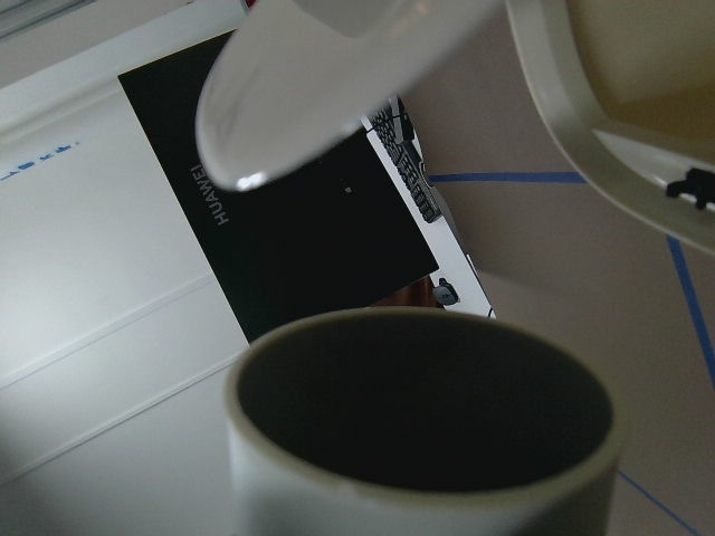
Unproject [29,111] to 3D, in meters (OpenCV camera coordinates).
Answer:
(-1.237, -0.584, 1.934)

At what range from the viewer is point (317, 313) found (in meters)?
0.788

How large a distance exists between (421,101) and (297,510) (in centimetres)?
61.2

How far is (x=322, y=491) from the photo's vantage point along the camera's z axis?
0.079 meters

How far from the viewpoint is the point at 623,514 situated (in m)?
0.690

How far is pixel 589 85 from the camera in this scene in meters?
0.176

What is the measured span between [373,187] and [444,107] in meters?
0.262

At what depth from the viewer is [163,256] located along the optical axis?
8.266 ft

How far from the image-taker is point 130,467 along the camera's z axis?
8.512 feet

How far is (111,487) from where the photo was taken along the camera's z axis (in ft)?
8.479

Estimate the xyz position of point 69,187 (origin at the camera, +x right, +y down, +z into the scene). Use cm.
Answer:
(-133.3, -36.7, 238.1)

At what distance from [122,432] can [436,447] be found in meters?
2.806

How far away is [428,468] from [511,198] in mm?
443

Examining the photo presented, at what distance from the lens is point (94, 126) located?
2.081 m

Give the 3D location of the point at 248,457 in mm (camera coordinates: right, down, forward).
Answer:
(-19, 34, 91)

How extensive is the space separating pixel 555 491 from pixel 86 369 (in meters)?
2.801

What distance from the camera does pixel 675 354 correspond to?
418 mm

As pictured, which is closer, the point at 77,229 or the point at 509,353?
the point at 509,353

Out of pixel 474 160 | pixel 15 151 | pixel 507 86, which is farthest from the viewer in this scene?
pixel 15 151

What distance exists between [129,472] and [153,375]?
51.4 centimetres

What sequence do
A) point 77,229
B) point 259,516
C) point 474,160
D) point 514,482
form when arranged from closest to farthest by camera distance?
point 259,516
point 514,482
point 474,160
point 77,229

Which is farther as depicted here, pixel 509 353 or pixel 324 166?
pixel 324 166

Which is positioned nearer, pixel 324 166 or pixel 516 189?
pixel 516 189
